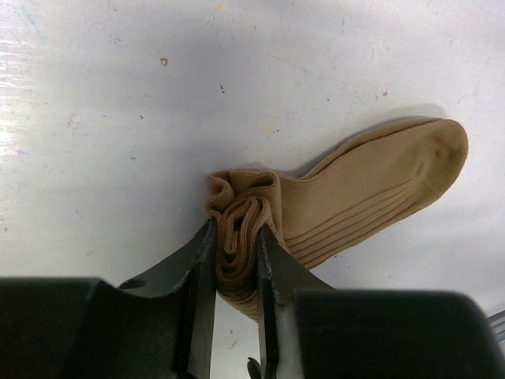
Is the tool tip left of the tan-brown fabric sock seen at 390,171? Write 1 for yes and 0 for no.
1
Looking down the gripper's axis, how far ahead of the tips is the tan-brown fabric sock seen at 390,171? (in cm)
5 centimetres.
